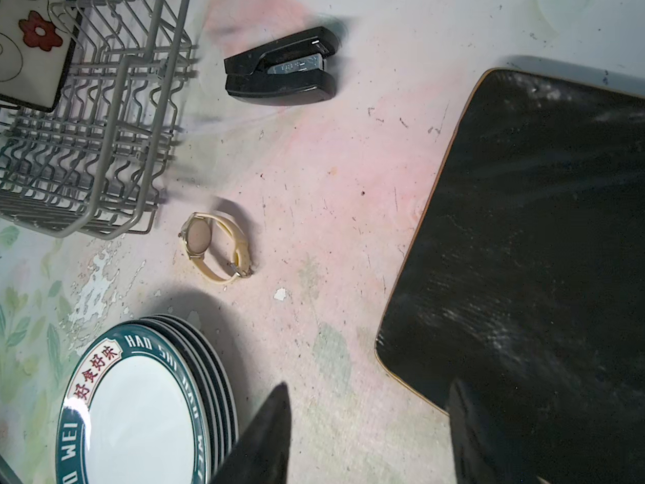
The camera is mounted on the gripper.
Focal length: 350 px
### Shifting the gripper to the camera's left: is that moving closer to the black stapler? Format: JSON
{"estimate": "yes"}

### After a horizontal flip of this photo, the black stapler would be on which side of the gripper: left or right? Format: JSON
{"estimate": "right"}

